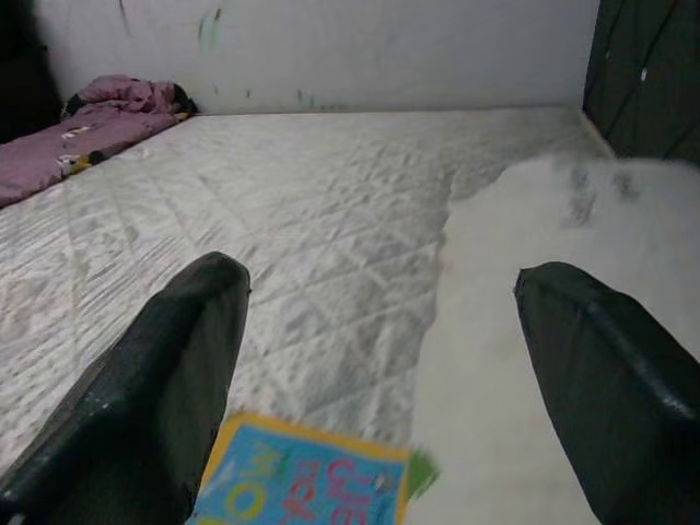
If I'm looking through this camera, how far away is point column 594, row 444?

74 millimetres

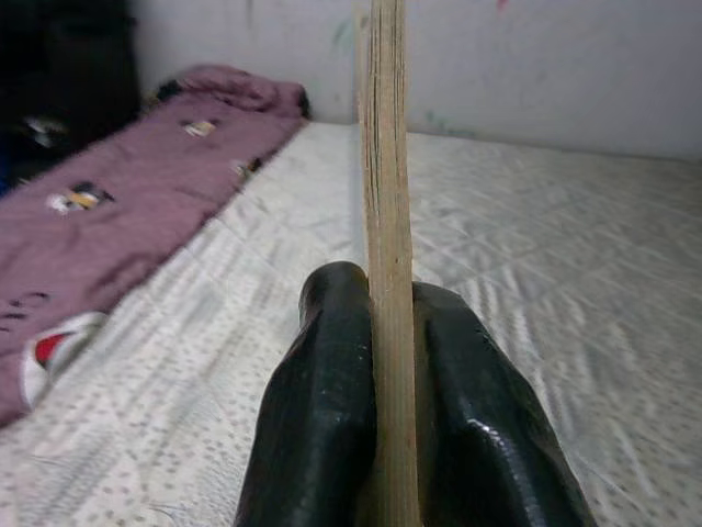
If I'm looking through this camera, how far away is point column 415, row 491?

70 millimetres

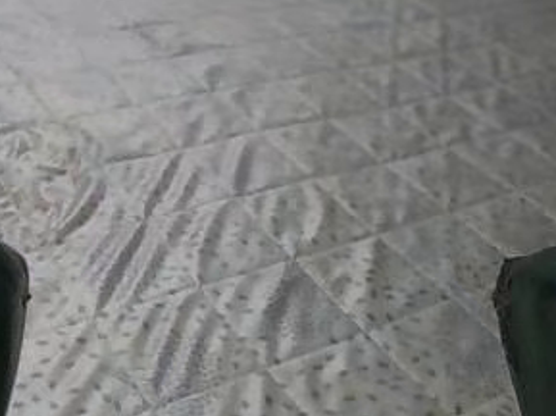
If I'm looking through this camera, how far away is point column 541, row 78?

1083 millimetres

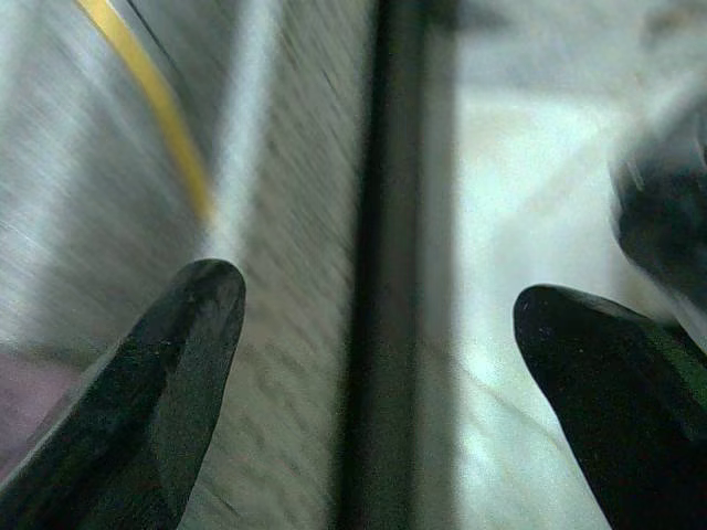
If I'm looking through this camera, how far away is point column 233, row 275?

97 millimetres

